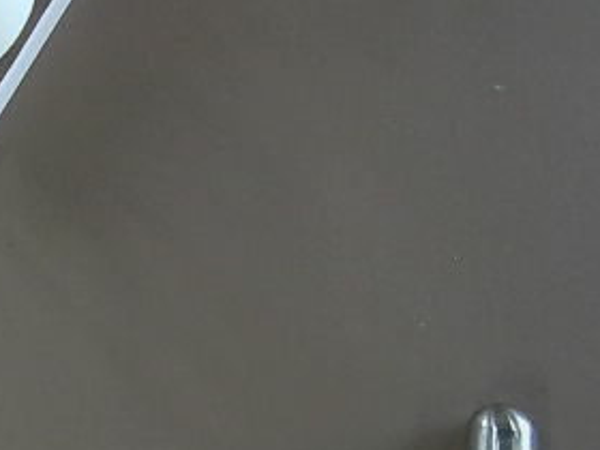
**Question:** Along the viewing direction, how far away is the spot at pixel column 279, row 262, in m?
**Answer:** 0.376 metres

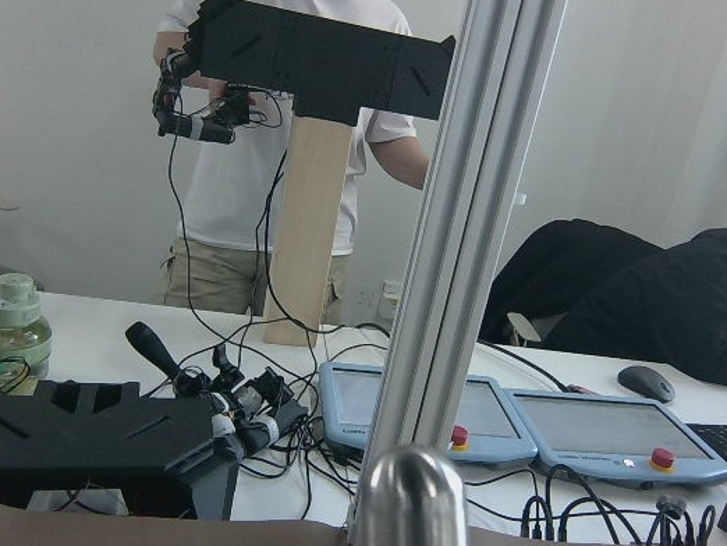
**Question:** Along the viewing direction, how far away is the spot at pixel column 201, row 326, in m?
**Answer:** 1.146 metres

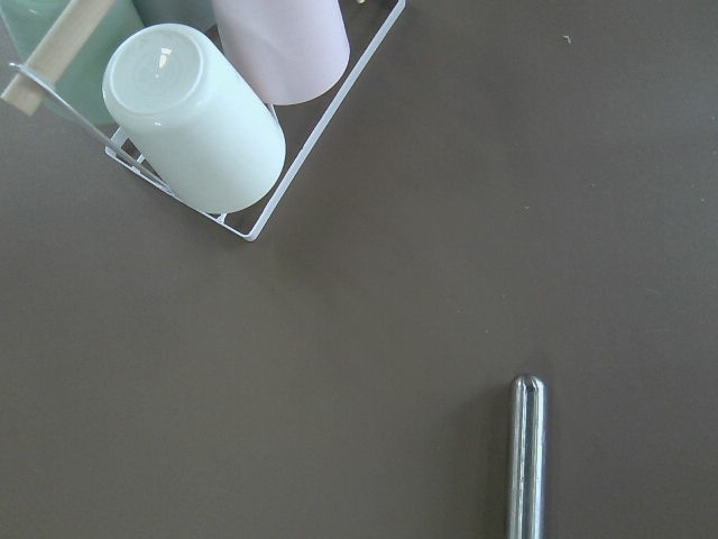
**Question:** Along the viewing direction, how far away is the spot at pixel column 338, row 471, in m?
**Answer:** 0.358 metres

